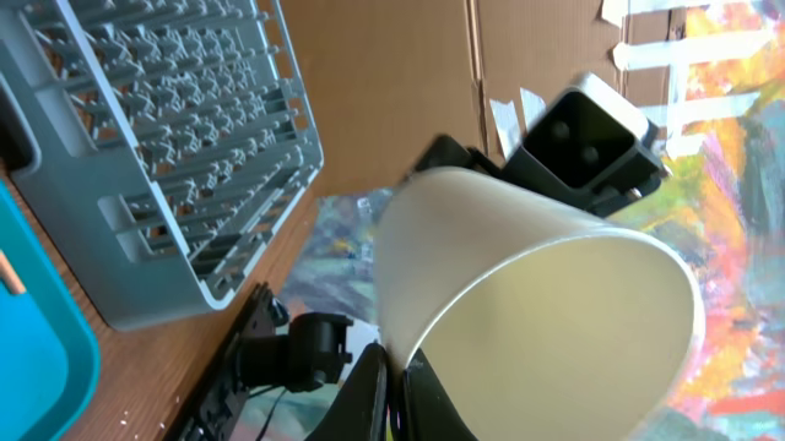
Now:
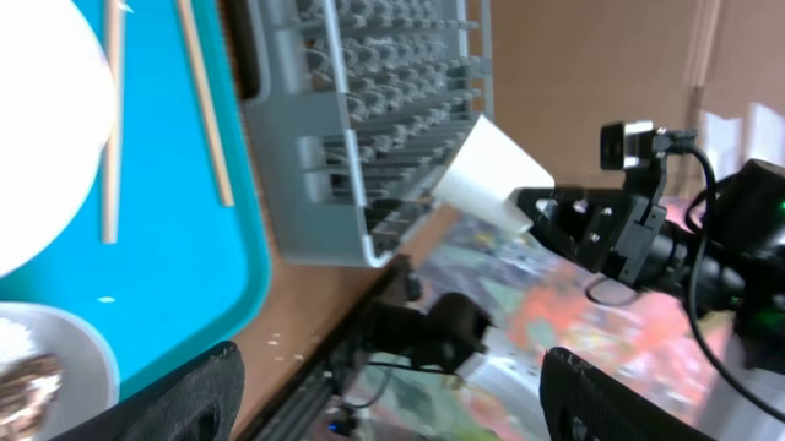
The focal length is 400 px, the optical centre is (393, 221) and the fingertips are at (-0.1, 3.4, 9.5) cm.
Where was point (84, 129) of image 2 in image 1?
out of view
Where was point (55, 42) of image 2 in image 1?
out of view
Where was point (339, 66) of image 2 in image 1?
[120, 120]
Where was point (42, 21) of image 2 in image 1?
out of view
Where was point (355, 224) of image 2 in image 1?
[186, 273]
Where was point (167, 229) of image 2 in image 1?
out of view
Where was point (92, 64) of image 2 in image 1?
out of view
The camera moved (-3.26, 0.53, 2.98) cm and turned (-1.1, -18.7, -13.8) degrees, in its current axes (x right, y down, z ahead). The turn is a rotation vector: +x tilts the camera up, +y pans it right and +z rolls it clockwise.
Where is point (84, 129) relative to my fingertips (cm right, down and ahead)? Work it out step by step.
Match in image 1: out of view, so can't triangulate
Depth by eye ≈ 20.9 cm
Right of the camera ≈ -16.4 cm
Down from the camera ≈ -4.9 cm
Offset = (right, down, depth) − fingertips = (-16.4, -4.9, 20.9) − (-0.1, 3.4, 9.5) = (-16.3, -8.3, 11.4) cm
Is that point where the fingertips would close? no
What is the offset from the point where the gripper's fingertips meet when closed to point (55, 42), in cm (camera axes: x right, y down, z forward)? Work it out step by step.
Match in image 1: out of view, so can't triangulate
Depth by eye ≈ 18.9 cm
Right of the camera ≈ -16.2 cm
Down from the camera ≈ -8.6 cm
Offset = (right, down, depth) − fingertips = (-16.2, -8.6, 18.9) − (-0.1, 3.4, 9.5) = (-16.1, -12.0, 9.4) cm
Is that point where the fingertips would close? no
